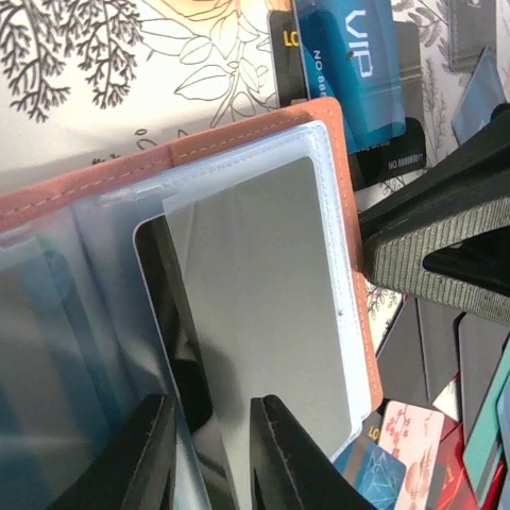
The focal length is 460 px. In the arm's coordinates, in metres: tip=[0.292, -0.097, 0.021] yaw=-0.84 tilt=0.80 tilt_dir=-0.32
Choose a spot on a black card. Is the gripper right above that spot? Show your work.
Black card: at (480, 334)
Spot straight below the gripper: (203, 414)
Error right in the picture ≈ 0.189 m
Error up in the picture ≈ -0.018 m (measured in the arm's xy plane; from this camera angle, the point appears above the landing spot)
Picture right, in the arm's axes = (cos(yaw), sin(yaw)) = (cos(-0.84), sin(-0.84)) = (0.667, -0.745)
Picture up, in the arm's axes = (-sin(yaw), cos(yaw)) = (0.745, 0.667)
Move = error right × picture right + error up × picture up = 0.189 × (0.667, -0.745) + (-0.018) × (0.745, 0.667) = (0.113, -0.153) m
Goal = tip + move = (0.292, -0.097) + (0.113, -0.153) = (0.405, -0.250) m
Distance to move = √(0.113² + (-0.153)²) = 0.190 m
Lined up (within 0.02 m)? 0.190 ≥ 0.02, so no
